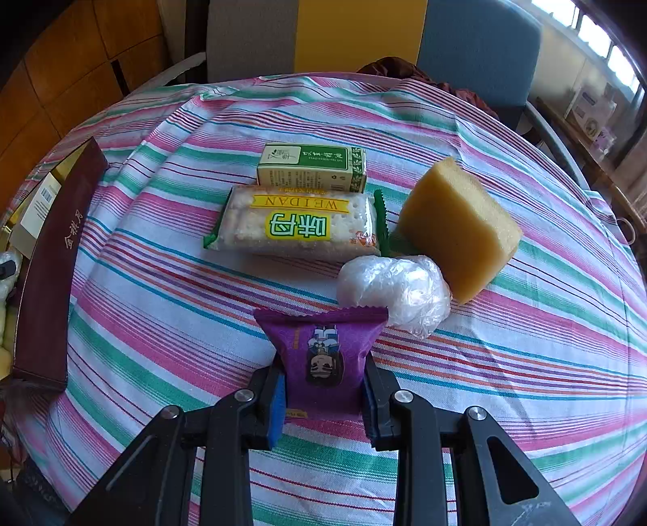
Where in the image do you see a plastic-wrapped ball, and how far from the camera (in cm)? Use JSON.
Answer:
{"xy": [394, 289], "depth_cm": 10.3}

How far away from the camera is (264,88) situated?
0.25 metres

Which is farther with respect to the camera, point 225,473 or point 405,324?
point 405,324

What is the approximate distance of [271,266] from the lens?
14.8cm

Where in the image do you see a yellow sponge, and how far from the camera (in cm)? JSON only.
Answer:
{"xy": [459, 227], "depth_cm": 11.9}

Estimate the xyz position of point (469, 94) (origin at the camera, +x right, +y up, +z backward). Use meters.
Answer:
(0.314, 0.401, -0.342)

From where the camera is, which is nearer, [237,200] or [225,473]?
[225,473]

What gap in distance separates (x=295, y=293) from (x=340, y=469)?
10.2cm

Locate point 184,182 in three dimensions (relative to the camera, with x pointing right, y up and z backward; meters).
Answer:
(-0.118, 0.085, -0.177)

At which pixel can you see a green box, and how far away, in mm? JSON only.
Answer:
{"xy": [311, 168], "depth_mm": 147}

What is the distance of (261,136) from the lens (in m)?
0.20

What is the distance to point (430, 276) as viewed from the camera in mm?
114

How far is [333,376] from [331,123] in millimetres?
237

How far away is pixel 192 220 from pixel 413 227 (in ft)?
0.51

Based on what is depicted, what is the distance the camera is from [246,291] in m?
0.14

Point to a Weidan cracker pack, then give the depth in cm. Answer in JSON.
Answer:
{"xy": [297, 227], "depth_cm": 13.6}

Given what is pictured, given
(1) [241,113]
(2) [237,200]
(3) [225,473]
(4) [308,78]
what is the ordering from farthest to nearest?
(4) [308,78] → (1) [241,113] → (2) [237,200] → (3) [225,473]

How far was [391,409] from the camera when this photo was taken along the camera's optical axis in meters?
0.07

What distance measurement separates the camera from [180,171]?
18.1 centimetres

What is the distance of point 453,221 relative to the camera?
121mm

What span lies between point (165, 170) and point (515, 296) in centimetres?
31.4
